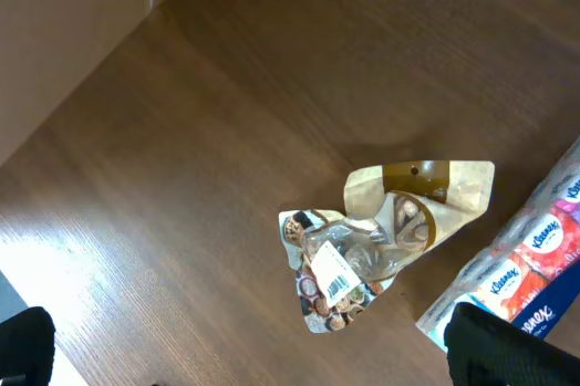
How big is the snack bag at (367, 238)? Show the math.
Physical size ~ 20.6 cm
Endpoints: (295, 279), (493, 167)
Apparent size = sqrt((493 - 295)**2 + (279 - 167)**2) = 227 px
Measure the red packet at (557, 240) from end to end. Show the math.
Physical size ~ 5.5 cm
Endpoints: (533, 266), (575, 221)
Apparent size = sqrt((575 - 533)**2 + (266 - 221)**2) = 62 px
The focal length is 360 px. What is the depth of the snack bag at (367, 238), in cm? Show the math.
Depth = focal length * physical size / apparent size = 360 * 20.6 / 227 = 32.7 cm
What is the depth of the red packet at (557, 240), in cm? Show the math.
Depth = focal length * physical size / apparent size = 360 * 5.5 / 62 = 31.9 cm
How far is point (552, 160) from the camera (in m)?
0.38
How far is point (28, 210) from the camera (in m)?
0.46
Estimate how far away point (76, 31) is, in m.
0.43
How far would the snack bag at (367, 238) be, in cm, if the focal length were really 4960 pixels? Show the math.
Depth = focal length * physical size / apparent size = 4960 * 20.6 / 227 = 450.1 cm
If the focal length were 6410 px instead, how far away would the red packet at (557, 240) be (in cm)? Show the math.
Depth = focal length * physical size / apparent size = 6410 * 5.5 / 62 = 568.6 cm
